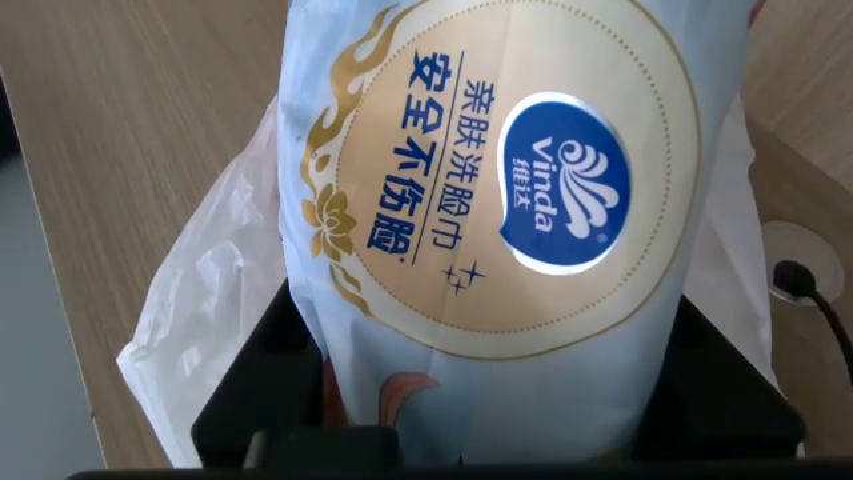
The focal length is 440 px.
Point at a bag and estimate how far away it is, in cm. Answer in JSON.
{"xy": [499, 126], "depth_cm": 6.7}
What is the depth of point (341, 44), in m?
0.071
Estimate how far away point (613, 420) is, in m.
0.073
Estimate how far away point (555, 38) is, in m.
0.064
